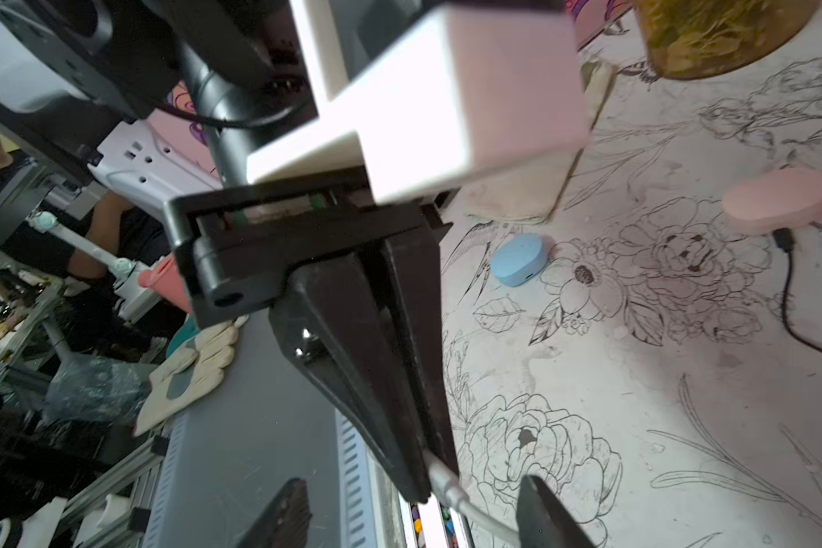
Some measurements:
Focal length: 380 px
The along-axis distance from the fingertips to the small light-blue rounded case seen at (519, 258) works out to 30.2 centimetres.
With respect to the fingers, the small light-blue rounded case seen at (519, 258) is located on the right.
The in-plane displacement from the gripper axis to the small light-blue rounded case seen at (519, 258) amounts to 10.9 centimetres to the right and 6.8 centimetres down.
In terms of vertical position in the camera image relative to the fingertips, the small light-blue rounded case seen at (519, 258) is further up.
